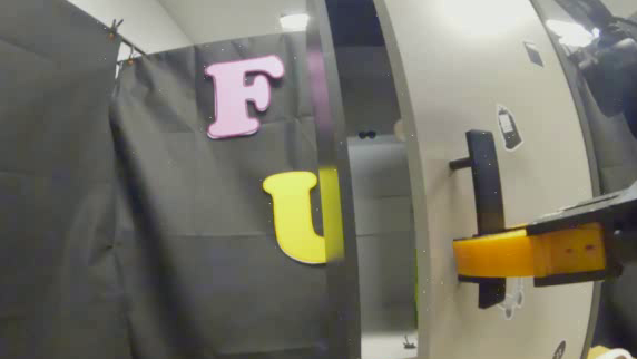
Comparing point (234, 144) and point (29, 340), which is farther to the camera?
point (234, 144)

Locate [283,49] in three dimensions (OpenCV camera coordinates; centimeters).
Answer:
(-11.4, -53.4, 120.9)

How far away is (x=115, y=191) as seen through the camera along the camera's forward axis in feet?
3.487

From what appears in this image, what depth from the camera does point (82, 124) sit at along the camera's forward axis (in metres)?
0.974

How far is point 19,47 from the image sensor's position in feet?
2.301

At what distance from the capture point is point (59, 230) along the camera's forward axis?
2.618 feet

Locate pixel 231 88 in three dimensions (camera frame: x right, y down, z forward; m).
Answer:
(-0.296, -0.361, 1.173)

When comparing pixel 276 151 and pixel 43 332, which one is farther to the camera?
pixel 276 151

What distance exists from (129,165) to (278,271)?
25.23 inches

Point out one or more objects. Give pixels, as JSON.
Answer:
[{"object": "cabinet", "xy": [339, 231]}]

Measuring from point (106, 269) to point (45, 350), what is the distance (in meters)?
0.369

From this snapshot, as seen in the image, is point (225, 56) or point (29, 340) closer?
point (29, 340)

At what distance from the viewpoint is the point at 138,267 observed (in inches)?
39.52

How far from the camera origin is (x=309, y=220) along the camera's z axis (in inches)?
41.94

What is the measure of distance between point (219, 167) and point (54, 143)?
538mm

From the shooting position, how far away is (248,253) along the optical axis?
104.0cm

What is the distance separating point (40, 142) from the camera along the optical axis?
78.3 centimetres

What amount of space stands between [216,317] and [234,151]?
60.3 cm
